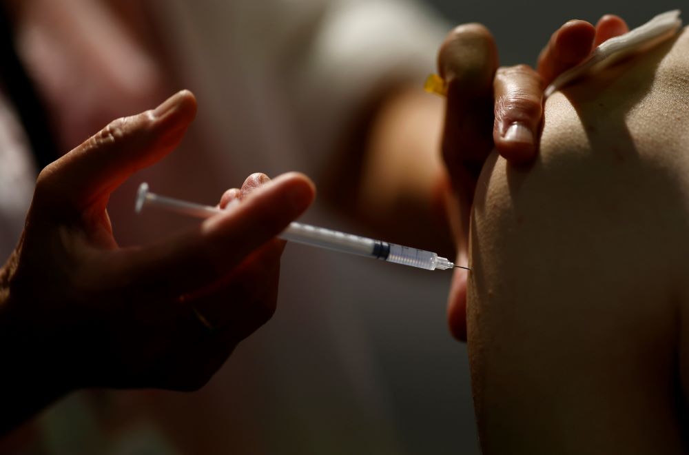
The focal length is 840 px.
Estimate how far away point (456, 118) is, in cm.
44.6
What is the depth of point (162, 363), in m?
0.34
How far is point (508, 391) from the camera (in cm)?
32.0
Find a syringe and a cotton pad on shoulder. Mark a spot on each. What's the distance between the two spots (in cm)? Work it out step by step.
Syringe: pixel (313, 235), depth: about 32.6 cm
Cotton pad on shoulder: pixel (621, 48), depth: about 34.1 cm
Difference across the image: about 14.5 cm
Depth difference = 34.1 - 32.6 = 1.5 cm
Distance = sqrt(difference across the image^2 + depth difference^2) = sqrt(14.5^2 + 1.5^2) = 14.6 cm
